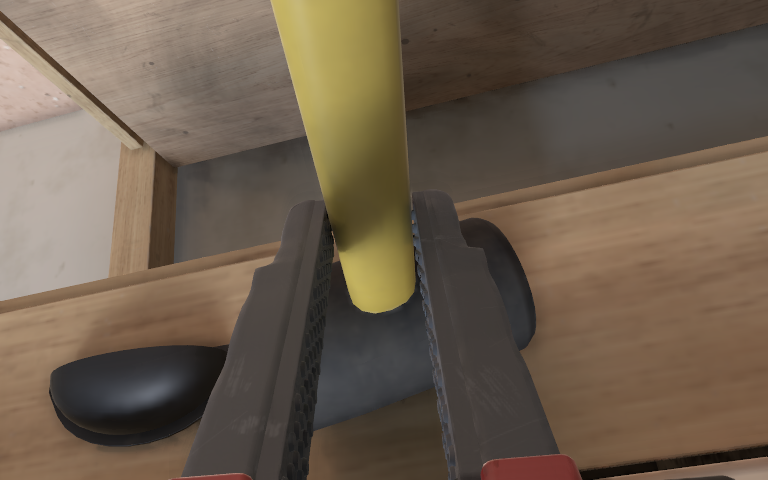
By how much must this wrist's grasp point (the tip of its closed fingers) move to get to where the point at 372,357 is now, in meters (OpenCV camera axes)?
(0.000, 0.045, 0.023)

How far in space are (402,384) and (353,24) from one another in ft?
0.44

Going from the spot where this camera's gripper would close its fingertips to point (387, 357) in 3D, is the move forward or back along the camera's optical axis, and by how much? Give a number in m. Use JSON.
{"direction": "forward", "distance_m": 0.024}

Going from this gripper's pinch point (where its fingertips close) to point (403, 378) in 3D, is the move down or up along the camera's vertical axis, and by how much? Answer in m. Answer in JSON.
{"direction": "down", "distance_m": 0.054}

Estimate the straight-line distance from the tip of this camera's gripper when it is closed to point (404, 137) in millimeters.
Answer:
40

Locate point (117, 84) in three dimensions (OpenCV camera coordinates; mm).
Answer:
(-379, -221, 804)

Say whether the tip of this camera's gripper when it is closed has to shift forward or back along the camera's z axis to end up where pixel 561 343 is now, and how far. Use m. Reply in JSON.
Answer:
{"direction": "forward", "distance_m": 0.071}

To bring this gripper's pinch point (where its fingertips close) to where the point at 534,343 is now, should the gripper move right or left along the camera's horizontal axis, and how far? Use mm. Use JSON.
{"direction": "right", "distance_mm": 68}

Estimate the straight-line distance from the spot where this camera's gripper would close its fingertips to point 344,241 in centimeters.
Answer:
1.4

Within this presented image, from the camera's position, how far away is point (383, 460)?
0.777ft

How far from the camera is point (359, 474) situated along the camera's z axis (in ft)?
0.78

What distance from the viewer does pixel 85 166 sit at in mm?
1128

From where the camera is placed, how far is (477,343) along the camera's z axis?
9.9cm

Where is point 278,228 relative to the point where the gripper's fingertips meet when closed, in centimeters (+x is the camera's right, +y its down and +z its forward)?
(-17.7, -1.4, 79.8)

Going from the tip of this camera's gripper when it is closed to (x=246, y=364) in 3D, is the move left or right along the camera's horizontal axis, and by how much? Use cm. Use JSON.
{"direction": "left", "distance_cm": 2.1}

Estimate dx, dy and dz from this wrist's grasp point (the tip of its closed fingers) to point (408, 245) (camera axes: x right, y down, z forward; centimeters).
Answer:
(1.1, 0.7, 0.1)

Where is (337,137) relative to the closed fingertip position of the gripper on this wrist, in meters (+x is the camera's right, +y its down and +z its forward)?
(-0.006, -0.016, -0.046)

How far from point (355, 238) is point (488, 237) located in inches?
2.71

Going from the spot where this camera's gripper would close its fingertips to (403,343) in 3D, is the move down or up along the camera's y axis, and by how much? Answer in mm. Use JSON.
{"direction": "down", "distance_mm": 41}
